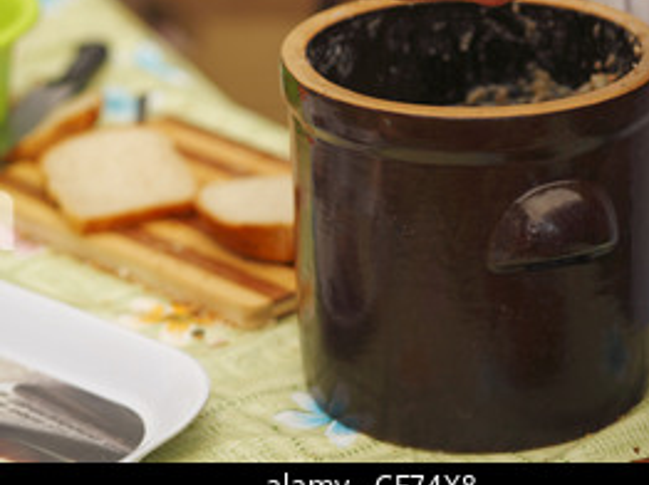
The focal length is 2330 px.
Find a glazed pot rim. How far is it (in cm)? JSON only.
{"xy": [489, 112], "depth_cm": 121.1}
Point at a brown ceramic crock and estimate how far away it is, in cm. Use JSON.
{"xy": [476, 218], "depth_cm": 122.4}
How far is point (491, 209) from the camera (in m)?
1.22
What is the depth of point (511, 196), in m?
1.22
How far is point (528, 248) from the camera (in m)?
1.23
